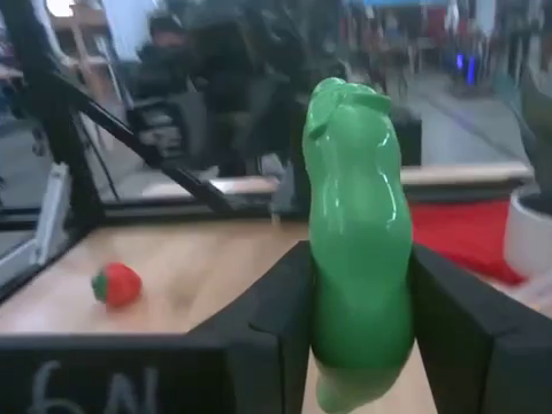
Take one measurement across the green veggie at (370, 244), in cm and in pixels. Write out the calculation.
True size ≈ 2.6 cm
Opposite edges: (310, 247), (411, 242)
Size in pixels = √((411 − 310)² + (247 − 242)²) = 101 px
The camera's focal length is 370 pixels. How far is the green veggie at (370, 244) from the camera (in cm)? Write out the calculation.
Distance from the camera = focal length × true size / size in pixels = 370 × 2.6 / 101 = 9.5 cm
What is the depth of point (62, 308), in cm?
41.3
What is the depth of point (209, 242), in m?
0.53
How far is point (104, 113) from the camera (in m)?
0.53
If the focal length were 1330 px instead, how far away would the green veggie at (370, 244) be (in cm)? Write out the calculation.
Distance from the camera = focal length × true size / size in pixels = 1330 × 2.6 / 101 = 34.2 cm
